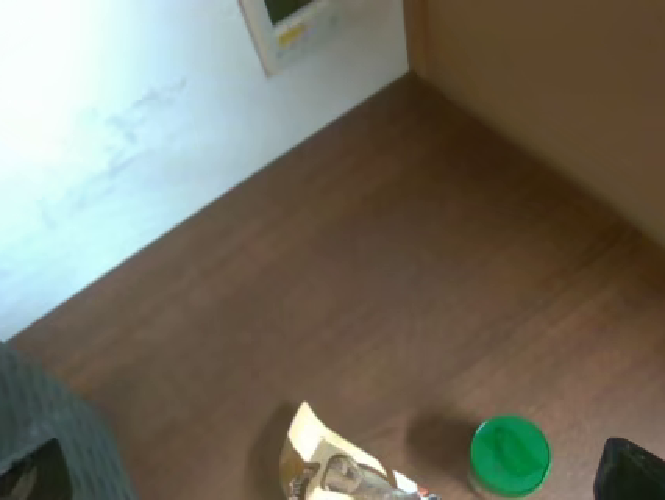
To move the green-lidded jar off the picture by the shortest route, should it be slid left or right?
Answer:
right
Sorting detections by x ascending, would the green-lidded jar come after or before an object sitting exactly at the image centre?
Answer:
after
